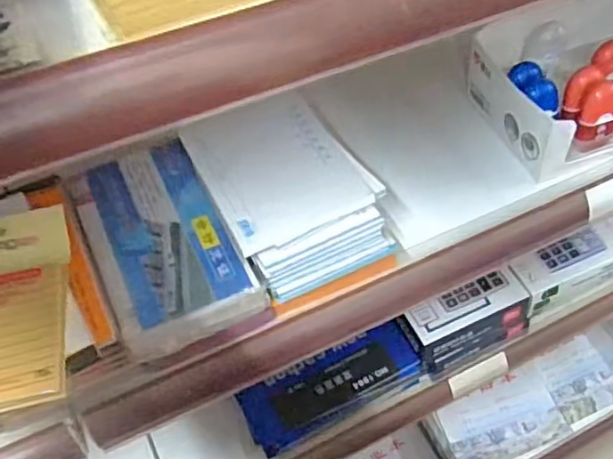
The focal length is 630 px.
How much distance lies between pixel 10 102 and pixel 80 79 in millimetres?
29

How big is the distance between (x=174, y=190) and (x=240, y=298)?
123 mm

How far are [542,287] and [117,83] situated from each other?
0.516 m

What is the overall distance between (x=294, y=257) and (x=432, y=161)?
25.1 cm

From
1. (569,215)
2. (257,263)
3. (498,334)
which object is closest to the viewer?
(257,263)

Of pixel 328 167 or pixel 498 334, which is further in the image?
pixel 498 334

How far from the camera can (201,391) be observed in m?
0.505

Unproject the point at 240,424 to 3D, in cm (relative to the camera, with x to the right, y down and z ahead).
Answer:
(-7.0, 21.7, 69.3)

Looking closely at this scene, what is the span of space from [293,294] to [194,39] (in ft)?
0.736

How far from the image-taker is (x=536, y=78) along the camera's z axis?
1.871ft

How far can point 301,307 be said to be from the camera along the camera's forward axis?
50.3 cm

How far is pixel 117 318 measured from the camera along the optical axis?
0.447 metres

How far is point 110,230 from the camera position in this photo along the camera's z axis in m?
0.509

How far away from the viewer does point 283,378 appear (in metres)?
0.675

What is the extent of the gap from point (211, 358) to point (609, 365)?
2.560 feet

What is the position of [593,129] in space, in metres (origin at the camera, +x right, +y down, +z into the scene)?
(0.263, -0.091, 0.559)

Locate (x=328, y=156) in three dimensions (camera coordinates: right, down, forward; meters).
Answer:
(0.021, -0.054, 0.508)

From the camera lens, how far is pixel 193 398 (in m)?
0.506

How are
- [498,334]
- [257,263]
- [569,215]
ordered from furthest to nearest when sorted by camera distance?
[498,334], [569,215], [257,263]

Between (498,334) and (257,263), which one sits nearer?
(257,263)

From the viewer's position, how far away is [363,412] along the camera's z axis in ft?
2.245

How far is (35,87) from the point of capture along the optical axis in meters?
0.302
